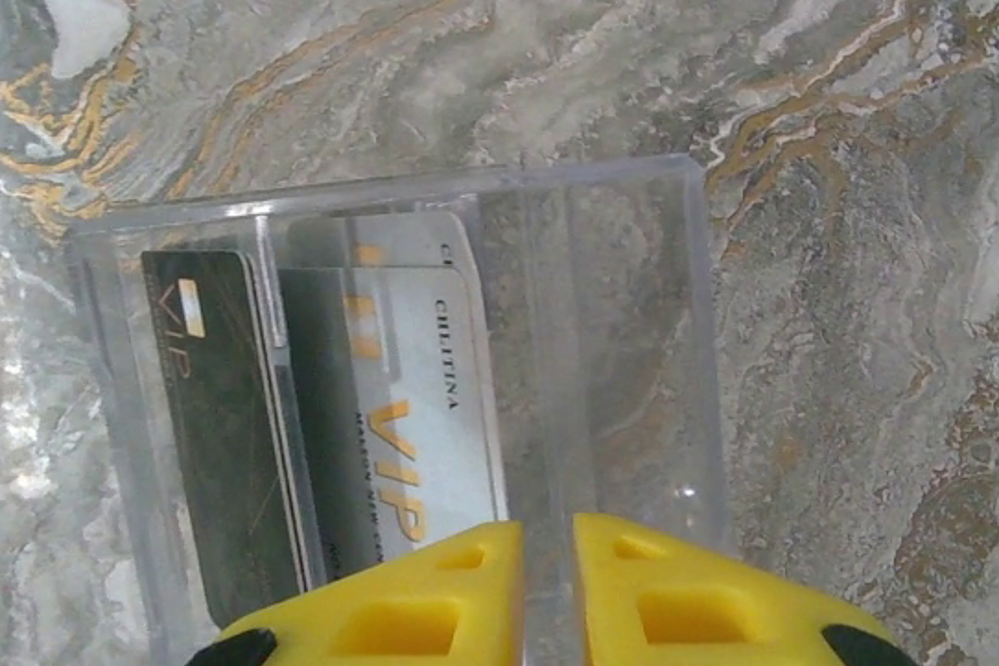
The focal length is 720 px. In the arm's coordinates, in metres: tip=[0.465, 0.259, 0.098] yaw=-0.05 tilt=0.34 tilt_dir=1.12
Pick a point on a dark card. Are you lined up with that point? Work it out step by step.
Dark card: pixel (227, 425)
Spot straight below the gripper: (502, 387)
Offset right in the image ≈ -0.052 m
Offset up in the image ≈ 0.004 m
Image right, in the arm's axes = (cos(yaw), sin(yaw)) = (cos(-0.05), sin(-0.05)) = (0.999, -0.050)
Image up, in the arm's axes = (-sin(yaw), cos(yaw)) = (0.050, 0.999)
Move = offset right × image right + offset up × image up = -0.052 × (0.999, -0.050) + 0.004 × (0.050, 0.999) = (-0.052, 0.007) m
Goal = tip + move = (0.465, 0.259) + (-0.052, 0.007) = (0.413, 0.266) m
Length of the move = √((-0.052)² + 0.007²) = 0.052 m
Lined up (within 0.02 m)? 0.052 ≥ 0.02, so no
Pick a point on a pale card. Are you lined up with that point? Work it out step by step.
Pale card: pixel (411, 388)
Spot straight below the gripper: (502, 387)
Offset right in the image ≈ -0.018 m
Offset up in the image ≈ 0.014 m
Image right, in the arm's axes = (cos(yaw), sin(yaw)) = (cos(-0.05), sin(-0.05)) = (0.999, -0.050)
Image up, in the arm's axes = (-sin(yaw), cos(yaw)) = (0.050, 0.999)
Move = offset right × image right + offset up × image up = -0.018 × (0.999, -0.050) + 0.014 × (0.050, 0.999) = (-0.017, 0.015) m
Goal = tip + move = (0.465, 0.259) + (-0.017, 0.015) = (0.448, 0.274) m
Length of the move = √((-0.017)² + 0.015²) = 0.023 m
Lined up (within 0.02 m)? 0.023 ≥ 0.02, so no
